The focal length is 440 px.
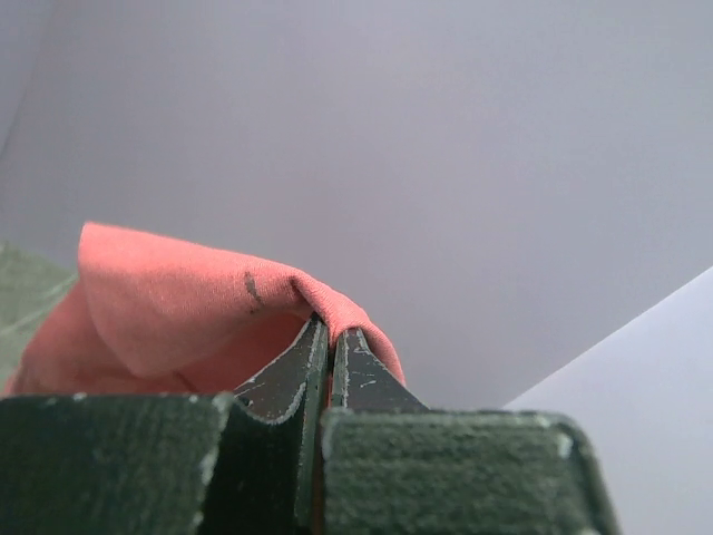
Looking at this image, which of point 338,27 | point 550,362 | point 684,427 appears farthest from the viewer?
point 550,362

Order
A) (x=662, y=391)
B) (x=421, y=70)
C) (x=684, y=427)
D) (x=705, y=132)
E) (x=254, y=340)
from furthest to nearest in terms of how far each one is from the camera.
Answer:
(x=662, y=391)
(x=684, y=427)
(x=705, y=132)
(x=421, y=70)
(x=254, y=340)

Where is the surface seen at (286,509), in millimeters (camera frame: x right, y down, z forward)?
(-10, 34, 62)

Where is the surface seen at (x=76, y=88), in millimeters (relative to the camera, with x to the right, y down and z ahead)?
(-416, -271, 644)

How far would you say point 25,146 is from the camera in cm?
69.0

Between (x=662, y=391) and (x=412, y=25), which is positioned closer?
(x=412, y=25)

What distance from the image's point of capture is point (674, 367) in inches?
34.30

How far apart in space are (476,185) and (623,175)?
27.0 centimetres

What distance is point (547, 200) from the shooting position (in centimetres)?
80.2

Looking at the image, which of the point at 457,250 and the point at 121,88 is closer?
the point at 121,88

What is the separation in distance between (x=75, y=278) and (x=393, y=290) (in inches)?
23.90

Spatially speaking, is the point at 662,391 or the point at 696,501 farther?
the point at 662,391

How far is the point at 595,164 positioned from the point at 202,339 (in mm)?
799

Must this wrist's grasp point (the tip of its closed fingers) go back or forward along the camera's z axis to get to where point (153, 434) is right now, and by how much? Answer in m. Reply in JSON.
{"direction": "back", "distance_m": 0.118}

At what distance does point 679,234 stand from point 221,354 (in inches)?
38.85

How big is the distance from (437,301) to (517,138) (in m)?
0.36

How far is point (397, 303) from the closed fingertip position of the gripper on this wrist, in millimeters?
781

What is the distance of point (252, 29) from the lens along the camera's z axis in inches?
24.22

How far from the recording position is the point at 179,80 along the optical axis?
2.125 feet

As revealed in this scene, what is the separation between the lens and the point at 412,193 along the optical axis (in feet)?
2.55

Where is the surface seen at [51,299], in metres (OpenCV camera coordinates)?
(-0.522, 0.050, 0.742)

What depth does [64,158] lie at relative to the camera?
2.308 ft

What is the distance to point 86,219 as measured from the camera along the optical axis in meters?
0.77

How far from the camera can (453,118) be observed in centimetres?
70.6

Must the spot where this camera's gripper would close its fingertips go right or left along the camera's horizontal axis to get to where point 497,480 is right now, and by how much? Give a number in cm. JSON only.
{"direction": "right", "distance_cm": 1.6}

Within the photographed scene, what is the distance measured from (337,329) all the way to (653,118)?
0.83 meters

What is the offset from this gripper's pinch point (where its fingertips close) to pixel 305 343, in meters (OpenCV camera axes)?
(-0.007, 0.001, -0.038)
